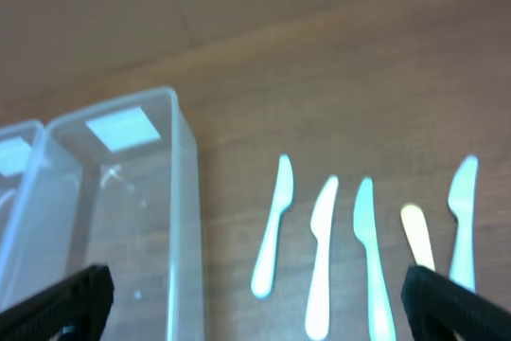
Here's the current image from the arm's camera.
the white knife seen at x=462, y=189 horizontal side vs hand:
right
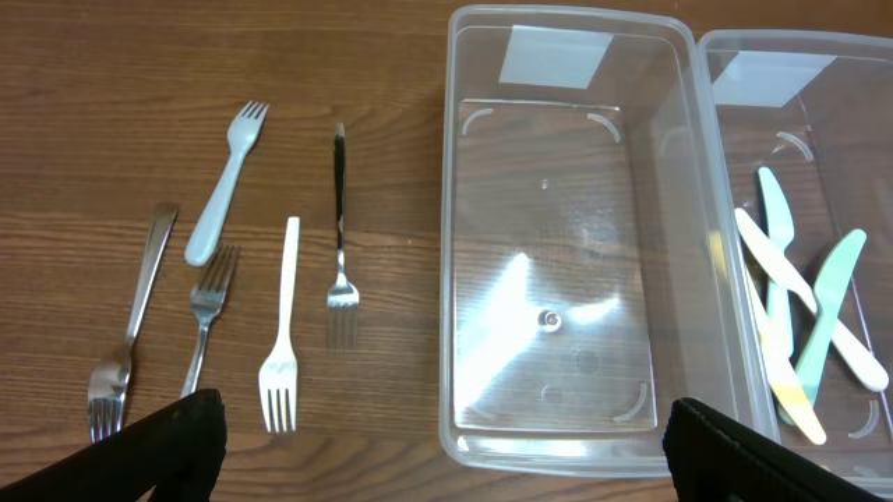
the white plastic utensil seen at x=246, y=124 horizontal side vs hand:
left
